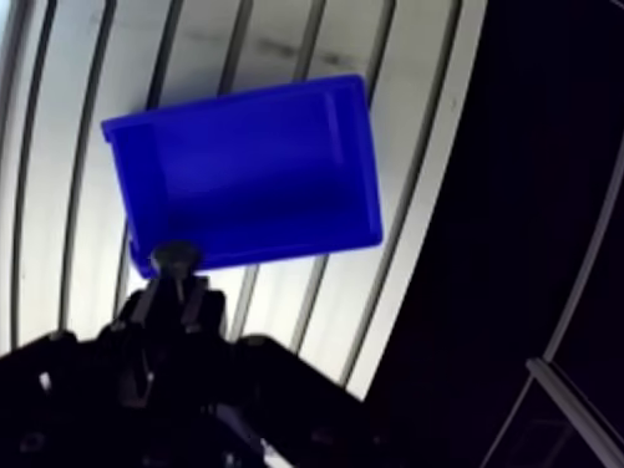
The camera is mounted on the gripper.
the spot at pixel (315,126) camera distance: 337 mm
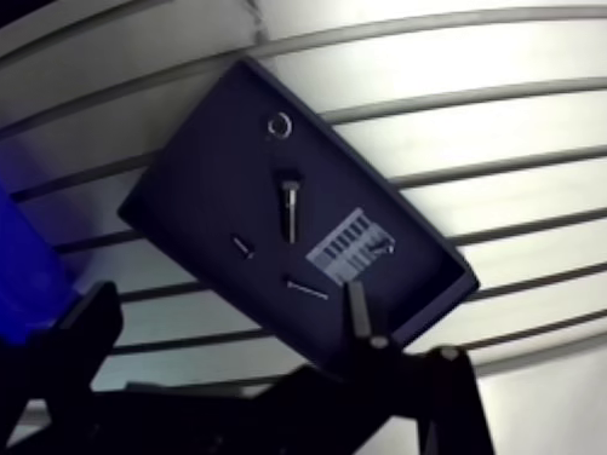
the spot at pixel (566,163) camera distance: 285 mm
